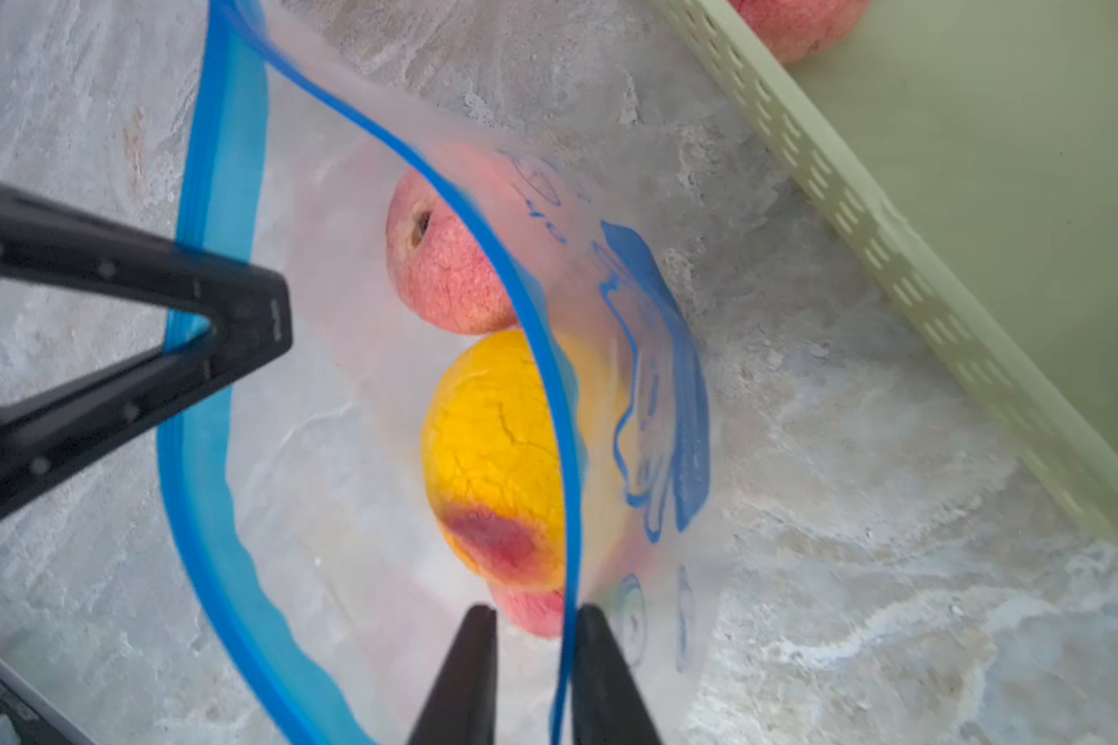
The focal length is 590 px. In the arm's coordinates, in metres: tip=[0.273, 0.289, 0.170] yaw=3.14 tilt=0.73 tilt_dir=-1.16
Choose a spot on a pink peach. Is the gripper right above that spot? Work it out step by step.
Pink peach: at (445, 279)
Spot straight below the gripper: (674, 510)
Offset right in the picture ≈ -0.054 m
Offset up in the picture ≈ 0.074 m
Picture right, in the arm's axes = (cos(yaw), sin(yaw)) = (cos(3.14), sin(3.14)) = (-1.000, 0.002)
Picture up, in the arm's axes = (-sin(yaw), cos(yaw)) = (-0.002, -1.000)
Move = offset right × picture right + offset up × picture up = -0.054 × (-1.000, 0.002) + 0.074 × (-0.002, -1.000) = (0.054, -0.074) m
Target = tip + move = (0.273, 0.289) + (0.054, -0.074) = (0.327, 0.215) m
Length of the move = √(0.054² + (-0.074)²) = 0.092 m
Lined up (within 0.02 m)? 0.092 ≥ 0.02, so no
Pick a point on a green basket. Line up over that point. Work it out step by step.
Green basket: at (1097, 145)
Spot straight below the gripper: (674, 510)
Offset right in the picture ≈ 0.155 m
Offset up in the picture ≈ 0.125 m
Picture right, in the arm's axes = (cos(yaw), sin(yaw)) = (cos(3.14), sin(3.14)) = (-1.000, 0.002)
Picture up, in the arm's axes = (-sin(yaw), cos(yaw)) = (-0.002, -1.000)
Move = offset right × picture right + offset up × picture up = 0.155 × (-1.000, 0.002) + 0.125 × (-0.002, -1.000) = (-0.155, -0.125) m
Target = tip + move = (0.273, 0.289) + (-0.155, -0.125) = (0.118, 0.164) m
Length of the move = √((-0.155)² + (-0.125)²) = 0.199 m
Lined up to begin with (within 0.02 m)? 0.199 ≥ 0.02, so no
